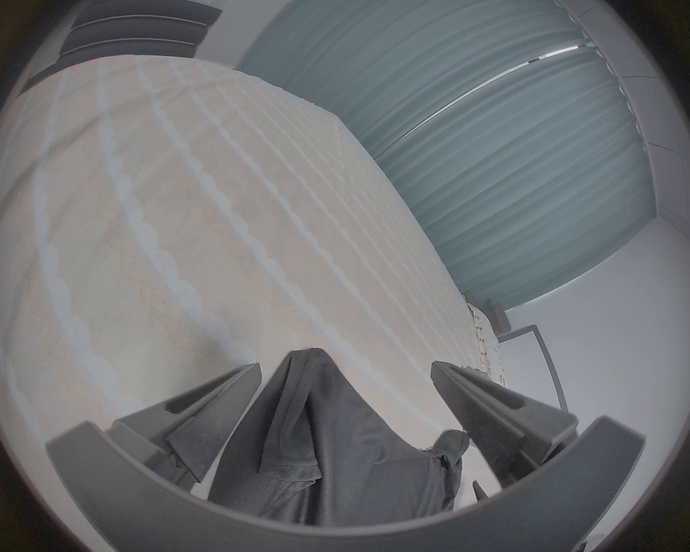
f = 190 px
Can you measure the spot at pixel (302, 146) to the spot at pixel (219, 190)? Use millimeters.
263
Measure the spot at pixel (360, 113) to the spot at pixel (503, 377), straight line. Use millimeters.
1818
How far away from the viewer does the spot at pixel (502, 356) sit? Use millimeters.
1068
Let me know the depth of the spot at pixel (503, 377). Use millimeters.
719
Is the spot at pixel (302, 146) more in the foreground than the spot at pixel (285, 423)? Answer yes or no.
No
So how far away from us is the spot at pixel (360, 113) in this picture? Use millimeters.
1007
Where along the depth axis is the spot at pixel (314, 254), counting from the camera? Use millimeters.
219
